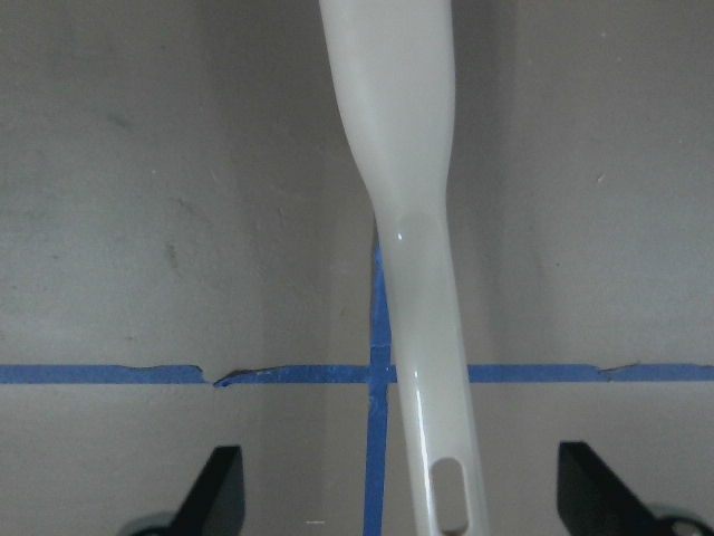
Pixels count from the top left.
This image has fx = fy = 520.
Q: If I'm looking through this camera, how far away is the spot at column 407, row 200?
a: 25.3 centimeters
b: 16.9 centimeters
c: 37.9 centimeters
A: b
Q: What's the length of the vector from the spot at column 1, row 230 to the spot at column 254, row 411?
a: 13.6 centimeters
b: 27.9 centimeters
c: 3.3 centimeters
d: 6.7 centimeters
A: a
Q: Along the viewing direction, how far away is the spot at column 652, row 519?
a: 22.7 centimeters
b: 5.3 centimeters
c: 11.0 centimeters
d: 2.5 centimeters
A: c
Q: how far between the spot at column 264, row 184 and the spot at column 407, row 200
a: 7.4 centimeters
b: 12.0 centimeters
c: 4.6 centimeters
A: a
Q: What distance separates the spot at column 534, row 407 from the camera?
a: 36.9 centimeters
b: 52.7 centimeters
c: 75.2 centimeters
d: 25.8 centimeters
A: d
